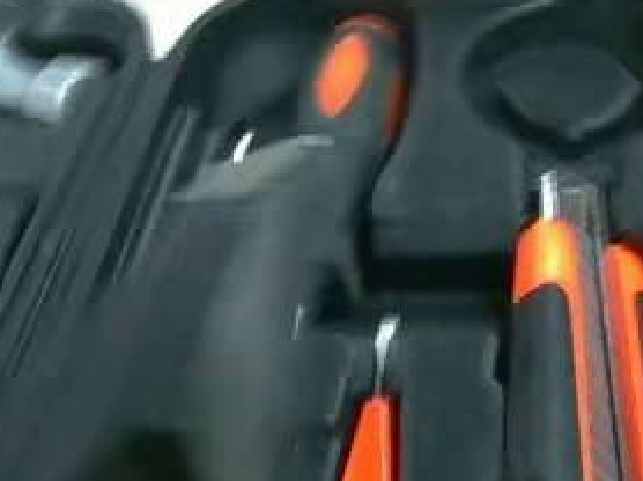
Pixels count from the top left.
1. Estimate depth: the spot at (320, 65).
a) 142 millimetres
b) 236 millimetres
b
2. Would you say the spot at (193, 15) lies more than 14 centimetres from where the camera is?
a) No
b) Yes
b
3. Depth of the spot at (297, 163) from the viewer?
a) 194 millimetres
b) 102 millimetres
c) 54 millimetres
b
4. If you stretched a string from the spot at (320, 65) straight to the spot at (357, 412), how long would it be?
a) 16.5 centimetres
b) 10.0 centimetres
b
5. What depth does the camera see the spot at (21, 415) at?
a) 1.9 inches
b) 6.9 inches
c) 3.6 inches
b
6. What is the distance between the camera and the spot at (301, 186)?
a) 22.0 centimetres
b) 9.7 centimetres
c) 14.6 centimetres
b
